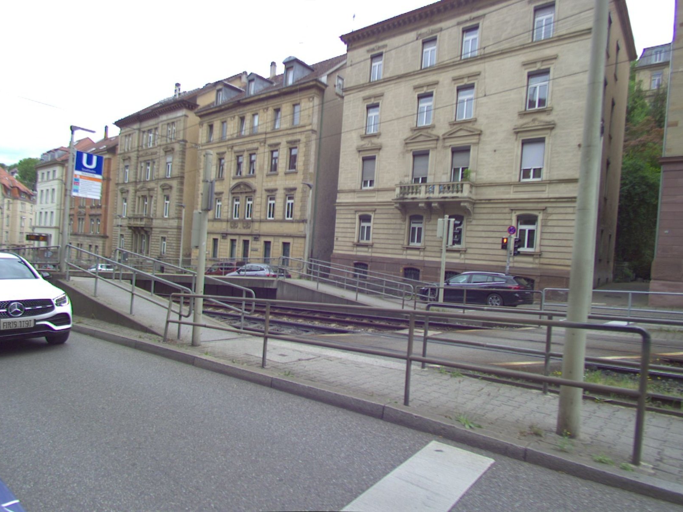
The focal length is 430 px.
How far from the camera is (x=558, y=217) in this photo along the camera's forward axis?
68.3 feet

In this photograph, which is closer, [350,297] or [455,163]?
[350,297]

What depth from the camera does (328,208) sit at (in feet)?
107

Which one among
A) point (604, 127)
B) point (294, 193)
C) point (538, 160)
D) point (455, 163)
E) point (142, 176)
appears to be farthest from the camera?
point (142, 176)

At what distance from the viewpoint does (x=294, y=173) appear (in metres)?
31.3

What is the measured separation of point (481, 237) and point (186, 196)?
30.0m

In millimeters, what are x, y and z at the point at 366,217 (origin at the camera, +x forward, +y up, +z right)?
(27429, 2414, 1538)

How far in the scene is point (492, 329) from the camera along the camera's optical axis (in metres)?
11.5

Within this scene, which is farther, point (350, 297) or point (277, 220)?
point (277, 220)

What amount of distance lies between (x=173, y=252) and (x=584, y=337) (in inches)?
1516

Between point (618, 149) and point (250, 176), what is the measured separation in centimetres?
2584

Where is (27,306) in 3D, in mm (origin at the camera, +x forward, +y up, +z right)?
(7479, -897, -5795)

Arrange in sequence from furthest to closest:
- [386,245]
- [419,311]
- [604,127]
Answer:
[386,245] → [419,311] → [604,127]

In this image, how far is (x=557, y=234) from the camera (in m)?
20.8

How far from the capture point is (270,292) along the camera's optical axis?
17.9 metres

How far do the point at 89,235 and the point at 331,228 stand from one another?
38655 mm

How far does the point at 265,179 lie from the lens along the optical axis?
3342 centimetres

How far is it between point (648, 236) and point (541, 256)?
1700cm

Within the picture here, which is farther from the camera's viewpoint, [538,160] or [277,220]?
[277,220]

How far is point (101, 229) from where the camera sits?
170ft

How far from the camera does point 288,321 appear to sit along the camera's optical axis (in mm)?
12509

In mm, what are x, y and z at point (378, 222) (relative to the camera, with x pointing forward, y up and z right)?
(26793, 2053, 2276)

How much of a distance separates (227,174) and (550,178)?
25.2 m
